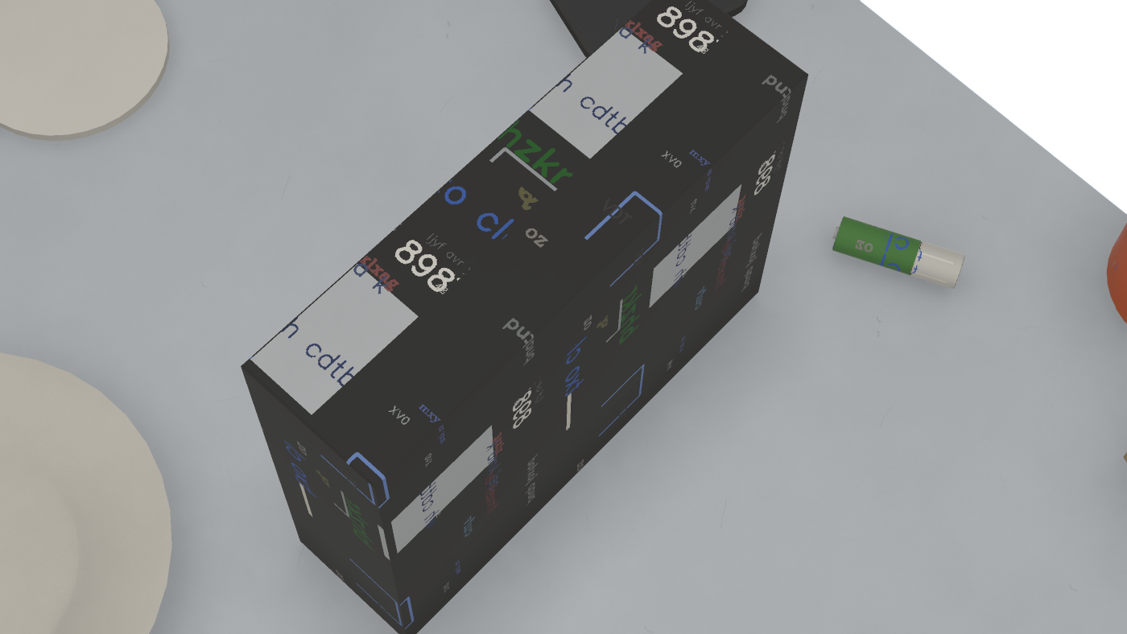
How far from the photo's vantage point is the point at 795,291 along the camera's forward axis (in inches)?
28.86

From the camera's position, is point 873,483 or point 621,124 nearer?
point 621,124

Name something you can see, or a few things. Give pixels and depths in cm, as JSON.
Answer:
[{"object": "battery", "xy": [897, 252], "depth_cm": 72.6}]

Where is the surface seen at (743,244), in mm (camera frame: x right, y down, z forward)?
(65, -26, 669)

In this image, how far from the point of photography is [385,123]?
30.16 inches

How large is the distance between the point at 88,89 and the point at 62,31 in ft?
0.106

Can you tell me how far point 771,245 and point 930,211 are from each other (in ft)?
0.221

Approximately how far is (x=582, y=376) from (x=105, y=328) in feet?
0.696

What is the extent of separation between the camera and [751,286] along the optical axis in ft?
2.353

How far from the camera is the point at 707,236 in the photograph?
626 mm

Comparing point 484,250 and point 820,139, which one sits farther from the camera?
point 820,139

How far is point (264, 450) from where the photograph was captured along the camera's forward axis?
27.56 inches

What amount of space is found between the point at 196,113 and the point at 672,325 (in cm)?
23.4

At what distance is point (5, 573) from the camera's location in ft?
2.209

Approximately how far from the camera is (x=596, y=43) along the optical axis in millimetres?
775

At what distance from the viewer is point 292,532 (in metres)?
0.686

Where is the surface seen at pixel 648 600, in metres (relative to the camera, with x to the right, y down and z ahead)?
(0.031, 0.103, 0.676)
